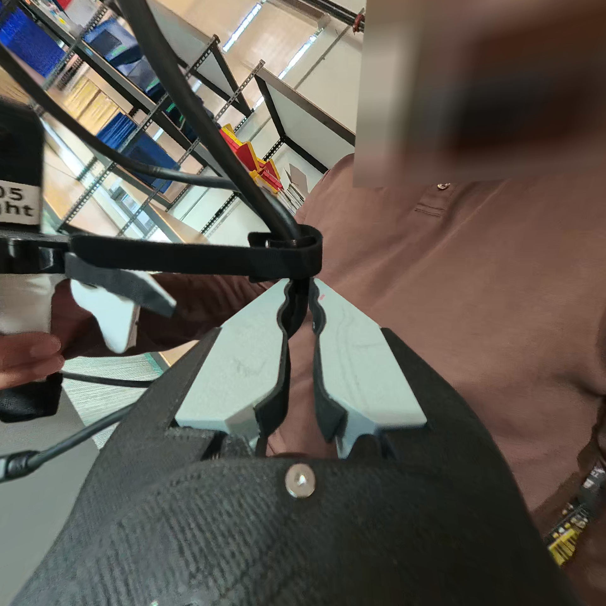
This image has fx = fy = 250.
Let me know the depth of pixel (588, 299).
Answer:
16.8 cm
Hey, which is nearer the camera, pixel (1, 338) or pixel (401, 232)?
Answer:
Pixel (1, 338)
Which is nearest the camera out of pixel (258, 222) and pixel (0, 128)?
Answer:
Pixel (0, 128)
